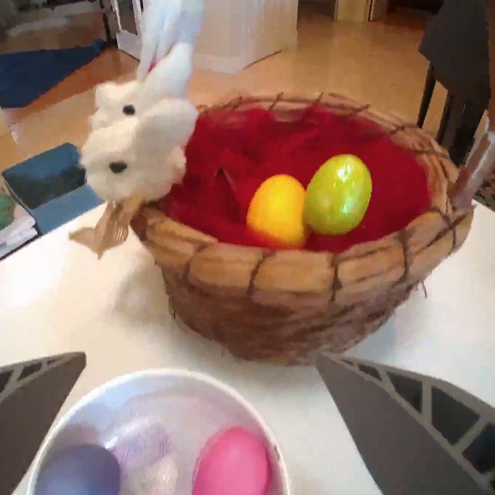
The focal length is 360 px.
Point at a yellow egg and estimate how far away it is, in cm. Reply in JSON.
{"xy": [277, 212], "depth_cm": 20.9}
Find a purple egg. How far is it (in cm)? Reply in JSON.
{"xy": [77, 489], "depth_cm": 16.5}
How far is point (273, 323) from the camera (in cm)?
21.0
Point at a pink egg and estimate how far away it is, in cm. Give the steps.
Pixel: (231, 477)
Edge pixels: (195, 470), (270, 488)
Span in the image = sqrt((270 - 195)^2 + (488 - 470)^2) = 77 px
Real span ≈ 3.9 cm
Distance = focal length * real span / span in the image = 360 * 3.9 / 77 = 18.2 cm
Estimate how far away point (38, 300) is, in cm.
33.1
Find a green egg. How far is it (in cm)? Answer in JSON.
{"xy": [338, 194], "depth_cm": 18.6}
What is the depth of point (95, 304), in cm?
32.3
